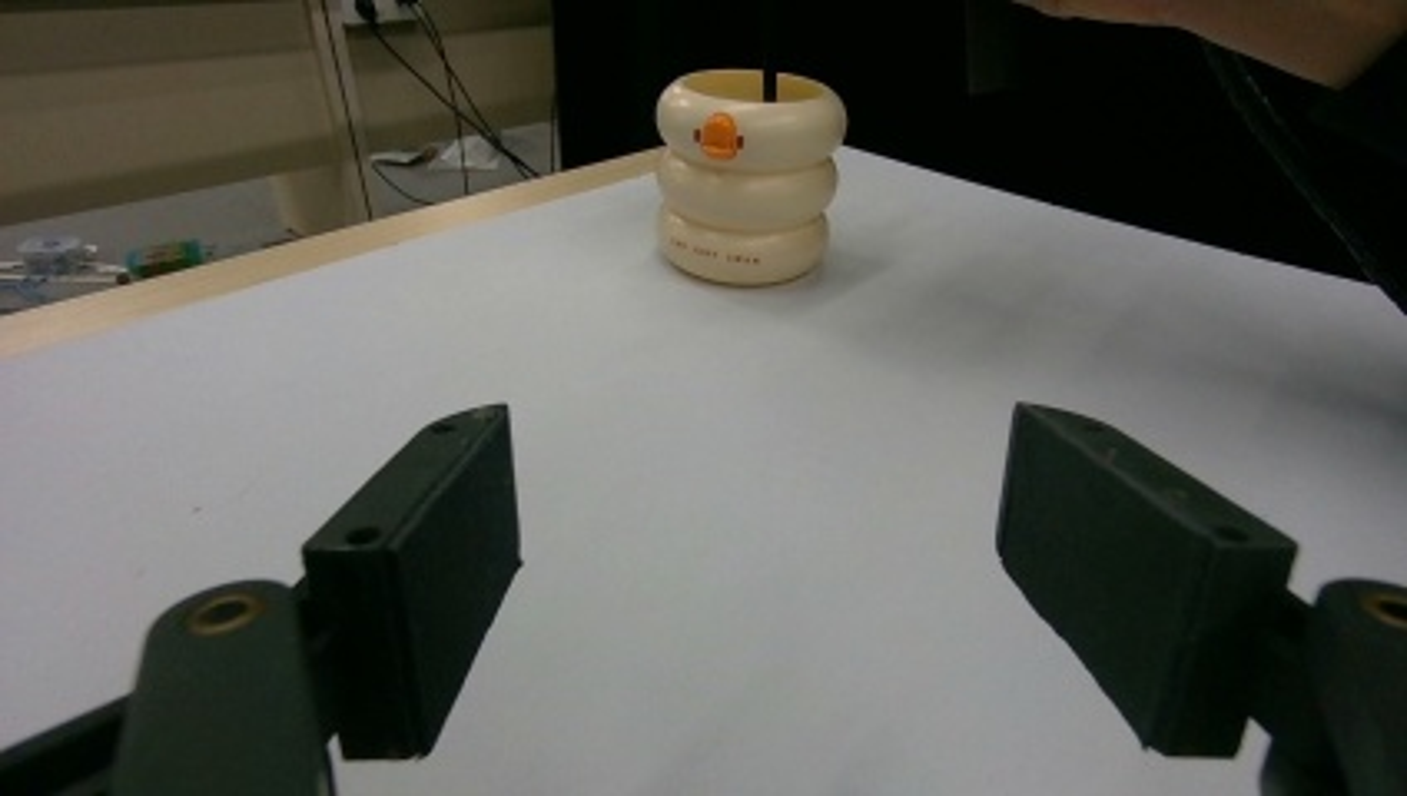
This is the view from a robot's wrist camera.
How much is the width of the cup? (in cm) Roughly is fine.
10
